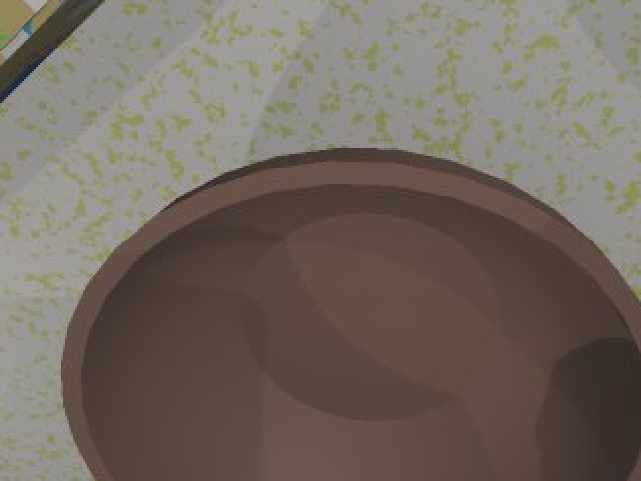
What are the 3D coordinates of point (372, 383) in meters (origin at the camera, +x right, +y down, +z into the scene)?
(0.011, 0.029, 0.143)

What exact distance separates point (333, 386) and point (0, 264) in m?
0.07

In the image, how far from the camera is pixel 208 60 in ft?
0.39

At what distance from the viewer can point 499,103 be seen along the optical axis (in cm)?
11.6

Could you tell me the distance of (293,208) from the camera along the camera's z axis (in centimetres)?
12.2

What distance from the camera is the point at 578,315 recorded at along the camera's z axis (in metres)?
0.12

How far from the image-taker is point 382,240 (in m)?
0.13

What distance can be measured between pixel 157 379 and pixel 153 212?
3.0cm

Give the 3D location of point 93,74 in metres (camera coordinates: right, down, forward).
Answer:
(-0.036, -0.027, 0.122)

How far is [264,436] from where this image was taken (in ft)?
0.48

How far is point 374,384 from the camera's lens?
144mm

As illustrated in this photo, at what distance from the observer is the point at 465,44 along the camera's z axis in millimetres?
112

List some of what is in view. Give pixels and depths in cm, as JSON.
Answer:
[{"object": "bowl", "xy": [363, 375], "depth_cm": 14.3}]
